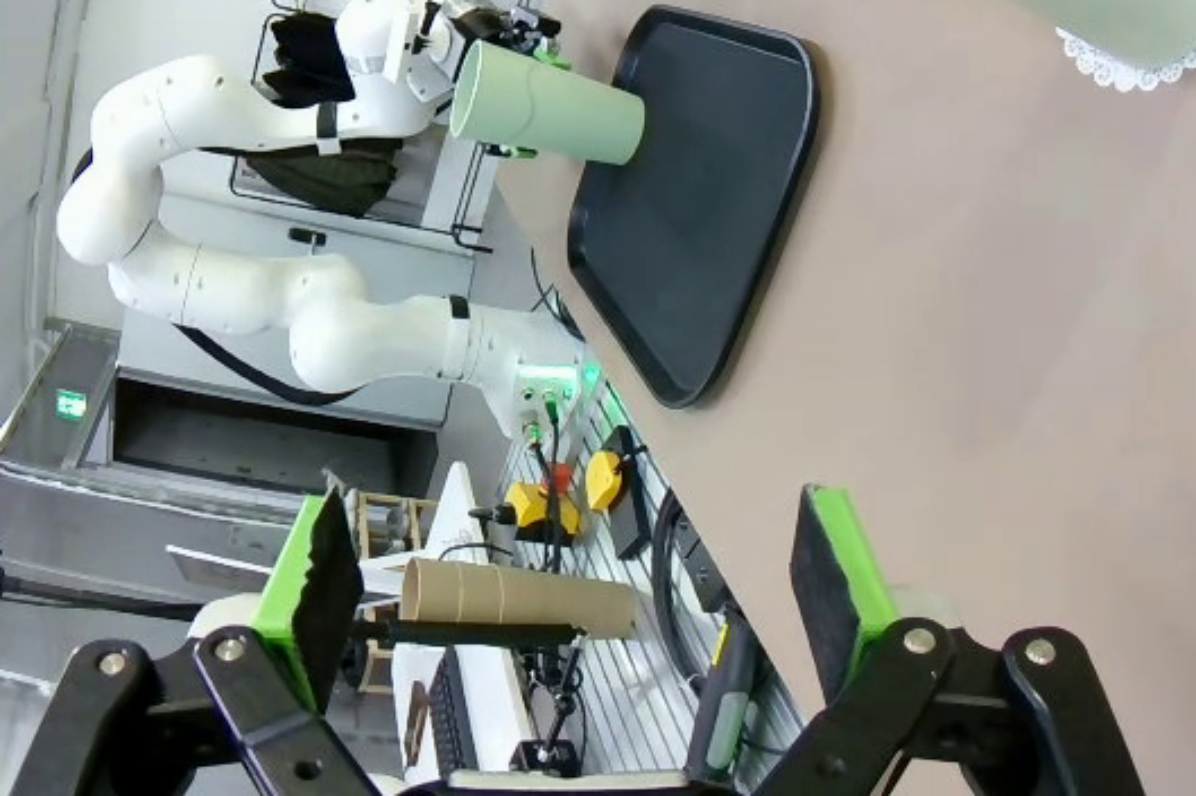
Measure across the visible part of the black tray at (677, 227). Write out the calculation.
Physical span: about 26.6 cm
Edge pixels: (633, 364), (741, 25)
Apparent span = sqrt((741 - 633)^2 + (364 - 25)^2) = 356 px
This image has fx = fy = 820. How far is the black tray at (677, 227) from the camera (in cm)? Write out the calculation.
Depth = focal length * physical span / apparent span = 820 * 26.6 / 356 = 61.3 cm
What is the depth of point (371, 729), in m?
2.536
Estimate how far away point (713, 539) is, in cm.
49.6
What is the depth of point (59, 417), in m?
3.716
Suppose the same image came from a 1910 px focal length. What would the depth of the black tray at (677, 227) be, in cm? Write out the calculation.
Depth = focal length * physical span / apparent span = 1910 * 26.6 / 356 = 142.7 cm
